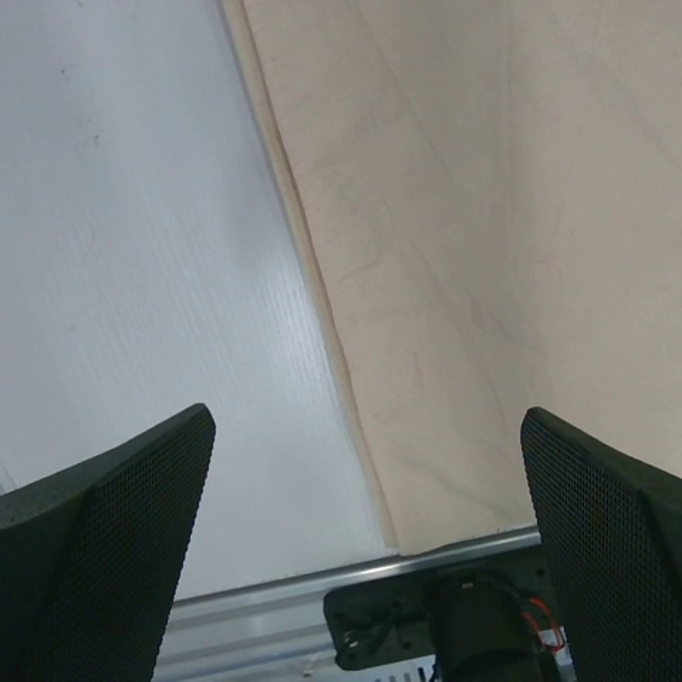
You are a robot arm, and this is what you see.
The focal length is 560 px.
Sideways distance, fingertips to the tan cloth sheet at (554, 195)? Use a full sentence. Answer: The TCP must translate sideways to align with the tan cloth sheet at (554, 195), by 97mm right.
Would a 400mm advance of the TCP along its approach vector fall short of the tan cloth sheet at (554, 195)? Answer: no
